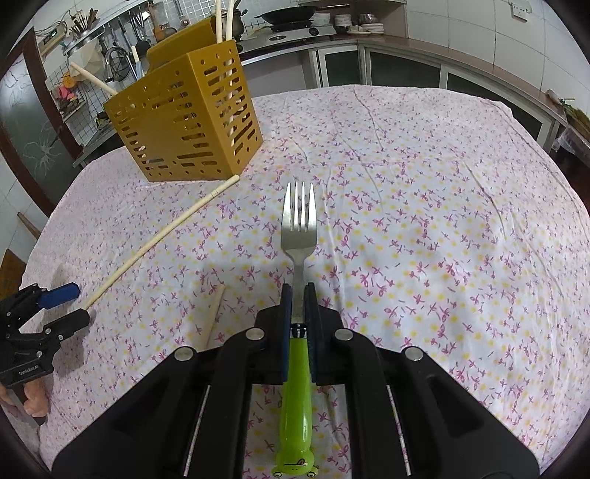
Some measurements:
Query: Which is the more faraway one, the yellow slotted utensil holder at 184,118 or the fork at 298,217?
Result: The yellow slotted utensil holder.
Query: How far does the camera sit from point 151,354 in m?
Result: 0.120 metres.
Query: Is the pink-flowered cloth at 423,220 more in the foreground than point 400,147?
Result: Yes.
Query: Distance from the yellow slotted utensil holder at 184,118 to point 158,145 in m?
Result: 0.060 metres.
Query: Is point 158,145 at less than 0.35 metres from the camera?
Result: Yes.
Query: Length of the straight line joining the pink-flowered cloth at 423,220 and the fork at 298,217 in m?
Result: 0.090 metres.
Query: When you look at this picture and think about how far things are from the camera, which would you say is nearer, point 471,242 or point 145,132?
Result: Point 471,242.
